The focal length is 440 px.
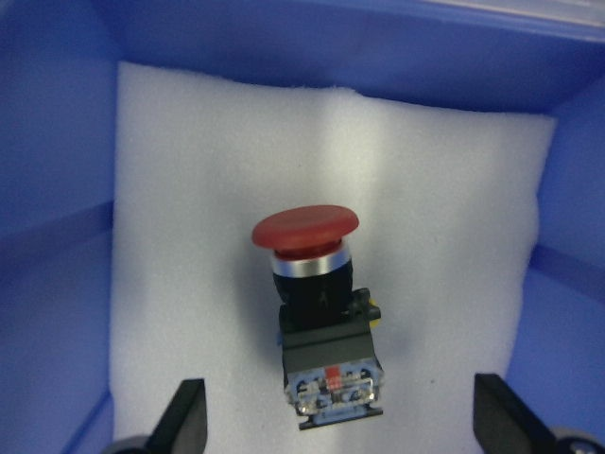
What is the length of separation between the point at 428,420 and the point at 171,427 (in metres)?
0.13

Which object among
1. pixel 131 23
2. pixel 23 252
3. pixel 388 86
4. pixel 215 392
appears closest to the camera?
pixel 23 252

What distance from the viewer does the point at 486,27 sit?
0.447 ft

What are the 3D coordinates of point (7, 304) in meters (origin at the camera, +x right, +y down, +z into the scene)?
(-0.079, 0.020, 0.116)

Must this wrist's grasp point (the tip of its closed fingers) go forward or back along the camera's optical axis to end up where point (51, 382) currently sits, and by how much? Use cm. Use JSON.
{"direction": "back", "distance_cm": 1.8}

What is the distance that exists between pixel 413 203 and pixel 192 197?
3.51 inches

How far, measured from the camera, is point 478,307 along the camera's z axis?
0.622 ft

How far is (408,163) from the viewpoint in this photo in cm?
17.7

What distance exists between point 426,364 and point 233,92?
141mm

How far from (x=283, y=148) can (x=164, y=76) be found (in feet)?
0.17

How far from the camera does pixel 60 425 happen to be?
0.15 m

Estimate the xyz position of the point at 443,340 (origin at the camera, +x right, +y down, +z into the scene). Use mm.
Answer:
(61, 49, 192)

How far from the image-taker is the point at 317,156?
17.5 cm

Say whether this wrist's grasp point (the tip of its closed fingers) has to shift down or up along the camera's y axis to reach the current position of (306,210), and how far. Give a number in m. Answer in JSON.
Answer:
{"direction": "up", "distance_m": 0.064}

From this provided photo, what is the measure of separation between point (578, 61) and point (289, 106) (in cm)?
10.1

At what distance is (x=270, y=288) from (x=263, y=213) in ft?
0.10

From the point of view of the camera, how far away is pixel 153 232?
17.6 cm

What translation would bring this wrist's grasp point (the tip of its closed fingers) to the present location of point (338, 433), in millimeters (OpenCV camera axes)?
(4, 35, 38)

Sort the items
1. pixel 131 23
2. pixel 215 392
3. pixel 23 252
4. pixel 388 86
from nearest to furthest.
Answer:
1. pixel 23 252
2. pixel 131 23
3. pixel 388 86
4. pixel 215 392

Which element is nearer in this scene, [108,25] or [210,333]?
[108,25]

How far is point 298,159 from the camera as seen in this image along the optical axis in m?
0.17

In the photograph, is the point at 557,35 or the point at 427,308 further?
the point at 427,308

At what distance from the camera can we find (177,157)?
0.561ft

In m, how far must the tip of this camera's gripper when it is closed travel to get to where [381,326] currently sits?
0.04

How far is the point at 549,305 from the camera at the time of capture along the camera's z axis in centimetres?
17.4

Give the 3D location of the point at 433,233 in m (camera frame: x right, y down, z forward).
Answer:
(0.053, 0.003, 0.183)
